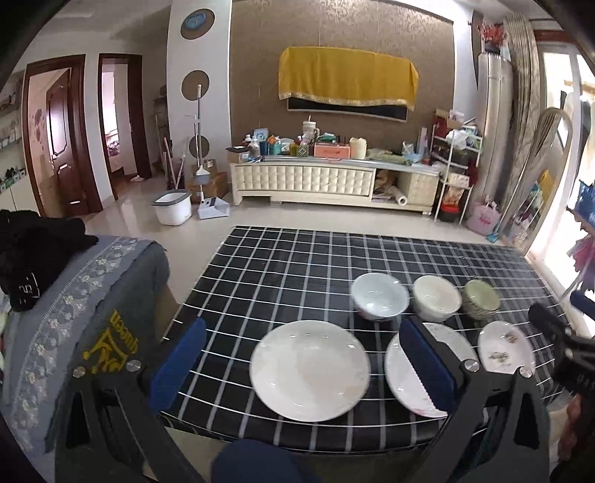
Operator: Let me know whether the point at 156,131 is farther from the camera than 4 m. Return a boolean.
Robot: False
Operator: Let me know whether the point at 356,89 is farther from the camera than 0.8 m. Return a boolean.
Robot: True
Operator: Let me know whether the point at 316,300 is farther from the camera than 0.3 m. Return a boolean.
Robot: True
Operator: Let me know whether the point at 472,232 is farther from the camera than 1 m. Return a boolean.
Robot: True
